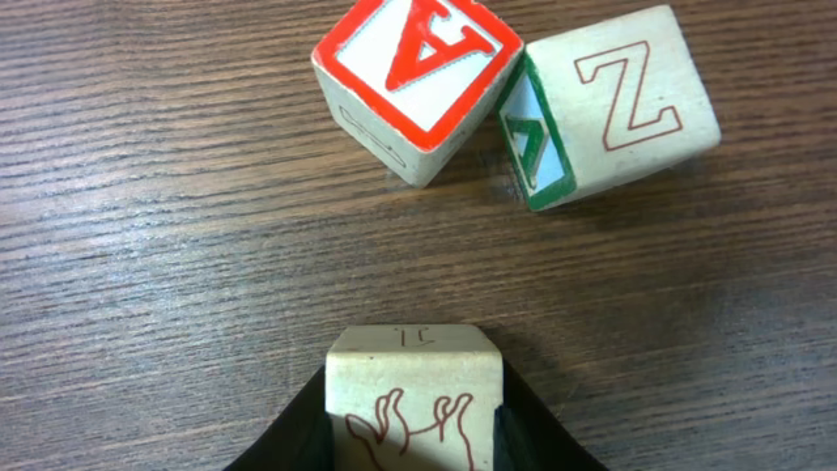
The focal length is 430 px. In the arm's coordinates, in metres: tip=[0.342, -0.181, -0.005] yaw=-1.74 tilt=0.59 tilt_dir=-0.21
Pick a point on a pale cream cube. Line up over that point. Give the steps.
Pale cream cube: at (415, 394)
Going straight down, the gripper lands at: (416, 386)
Offset right in the image ≈ -0.001 m
Offset up in the image ≈ 0.004 m
Image right, in the arm's axes = (cos(yaw), sin(yaw)) = (cos(-1.74), sin(-1.74)) = (-0.168, -0.986)
Image up, in the arm's axes = (-sin(yaw), cos(yaw)) = (0.986, -0.168)
Move = offset right × image right + offset up × image up = -0.001 × (-0.168, -0.986) + 0.004 × (0.986, -0.168) = (0.004, 0.000) m
New position = tip + move = (0.342, -0.181) + (0.004, 0.000) = (0.346, -0.181) m
Length of the move = √(0.004² + 0.000²) = 0.004 m
Lined up before moving (within 0.02 m)? 0.004 < 0.02, so yes
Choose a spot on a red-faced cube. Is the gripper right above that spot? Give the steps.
Red-faced cube: at (416, 84)
Going straight down, the gripper lands at: (416, 386)
Offset right in the image ≈ -0.001 m
Offset up in the image ≈ 0.060 m
Image right, in the arm's axes = (cos(yaw), sin(yaw)) = (cos(-1.74), sin(-1.74)) = (-0.168, -0.986)
Image up, in the arm's axes = (-sin(yaw), cos(yaw)) = (0.986, -0.168)
Move = offset right × image right + offset up × image up = -0.001 × (-0.168, -0.986) + 0.060 × (0.986, -0.168) = (0.059, -0.009) m
New position = tip + move = (0.342, -0.181) + (0.059, -0.009) = (0.401, -0.190) m
Length of the move = √(0.059² + (-0.009)²) = 0.060 m
Lined up (within 0.02 m)? 0.060 ≥ 0.02, so no
